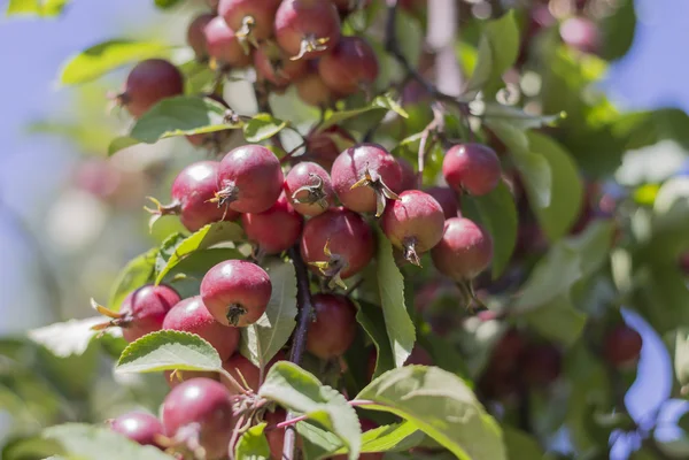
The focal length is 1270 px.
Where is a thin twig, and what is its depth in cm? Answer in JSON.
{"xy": [302, 306], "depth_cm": 43.4}
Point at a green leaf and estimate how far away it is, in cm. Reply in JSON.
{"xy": [393, 303], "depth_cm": 43.1}
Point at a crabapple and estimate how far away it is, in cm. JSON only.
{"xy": [195, 197], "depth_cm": 44.1}
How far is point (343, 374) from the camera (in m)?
0.455
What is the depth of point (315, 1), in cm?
47.6
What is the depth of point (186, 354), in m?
0.398
